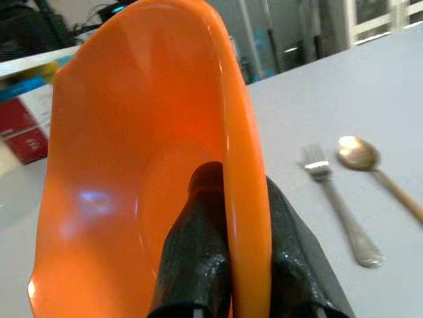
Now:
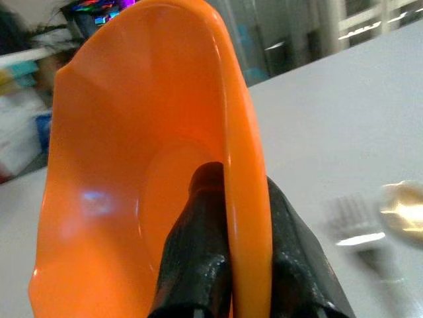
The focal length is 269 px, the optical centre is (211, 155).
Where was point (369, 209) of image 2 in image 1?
[324, 148]
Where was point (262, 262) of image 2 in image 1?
on the gripper
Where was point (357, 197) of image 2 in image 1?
[319, 143]
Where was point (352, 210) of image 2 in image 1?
[314, 150]
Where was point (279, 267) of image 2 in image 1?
on the gripper
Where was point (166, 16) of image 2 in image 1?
on the gripper
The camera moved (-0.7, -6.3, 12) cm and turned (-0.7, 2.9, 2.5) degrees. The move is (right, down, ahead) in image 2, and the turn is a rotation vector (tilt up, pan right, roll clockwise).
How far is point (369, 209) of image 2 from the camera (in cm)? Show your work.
Match in image 1: (324, 148)
Lens distortion: small
Corrected for the turn = (324, 148) rotated by (0.7, -2.9, -2.5) degrees = (308, 140)
Shift in y = 140 - 209 = -69 px
Pixels from centre = 140 - 155 = -15 px
Depth = (focal length * move down - pixels from centre * move ahead) / shift = (269 * (-6.3) - (-15) * 12) / (-69) = (-1694.7 - (-180)) / (-69) = -1514.7 / (-69) = 22.0 cm
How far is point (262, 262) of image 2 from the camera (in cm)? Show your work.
Match in image 1: it moves with the camera, so can't triangulate
Depth ≈ 5.6 cm
